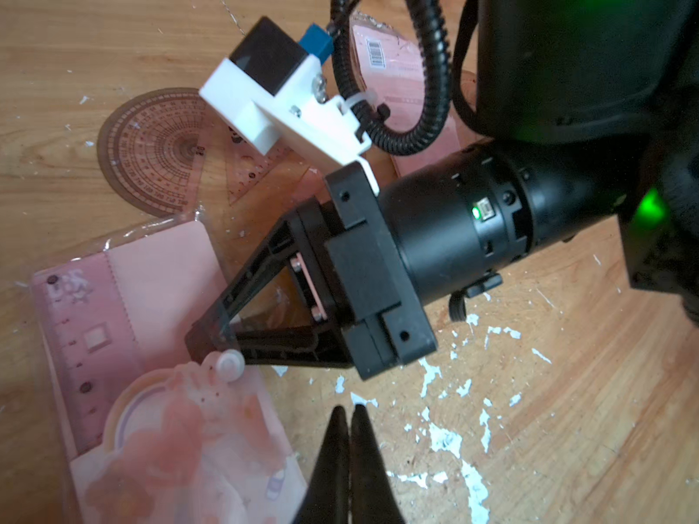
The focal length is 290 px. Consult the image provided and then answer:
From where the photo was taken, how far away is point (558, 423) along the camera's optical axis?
0.211 metres

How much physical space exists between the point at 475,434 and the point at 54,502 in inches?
8.11

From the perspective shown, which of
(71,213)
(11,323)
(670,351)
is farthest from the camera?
(670,351)

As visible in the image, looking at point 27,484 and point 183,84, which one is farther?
point 183,84

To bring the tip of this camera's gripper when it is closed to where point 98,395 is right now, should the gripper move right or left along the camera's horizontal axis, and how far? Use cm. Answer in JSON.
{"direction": "left", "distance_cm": 11.0}

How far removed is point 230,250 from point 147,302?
0.048 meters

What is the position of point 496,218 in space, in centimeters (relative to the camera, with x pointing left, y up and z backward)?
(-5.2, 1.5, -10.5)

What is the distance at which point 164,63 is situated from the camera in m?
0.205

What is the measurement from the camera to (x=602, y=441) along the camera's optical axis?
21.9 cm

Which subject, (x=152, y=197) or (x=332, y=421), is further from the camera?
(x=152, y=197)

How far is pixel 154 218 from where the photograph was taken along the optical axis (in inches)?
6.49

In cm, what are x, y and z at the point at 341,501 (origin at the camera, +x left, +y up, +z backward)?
(0.2, -4.8, -6.4)

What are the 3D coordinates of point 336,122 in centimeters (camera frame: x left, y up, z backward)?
(0.6, 5.6, -12.5)

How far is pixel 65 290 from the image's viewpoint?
0.138 metres

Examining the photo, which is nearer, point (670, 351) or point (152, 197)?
point (152, 197)

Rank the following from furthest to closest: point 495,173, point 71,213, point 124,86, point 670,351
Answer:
point 670,351
point 124,86
point 71,213
point 495,173

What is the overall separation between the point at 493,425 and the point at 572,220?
14.3 cm

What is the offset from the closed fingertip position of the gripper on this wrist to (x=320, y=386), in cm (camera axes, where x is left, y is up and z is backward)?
(1.5, -1.6, -6.7)

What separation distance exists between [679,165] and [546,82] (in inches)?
1.52

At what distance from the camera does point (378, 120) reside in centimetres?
12.6

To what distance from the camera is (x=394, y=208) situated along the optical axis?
0.354 feet

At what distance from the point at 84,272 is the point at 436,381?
0.667 feet

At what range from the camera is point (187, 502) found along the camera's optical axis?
12.3cm

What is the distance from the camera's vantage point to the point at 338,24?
0.403ft

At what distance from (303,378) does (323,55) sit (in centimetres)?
14.9

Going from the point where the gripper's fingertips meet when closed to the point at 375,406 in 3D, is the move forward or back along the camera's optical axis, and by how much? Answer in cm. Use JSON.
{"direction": "forward", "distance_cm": 7.4}

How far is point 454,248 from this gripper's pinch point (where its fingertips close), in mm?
66
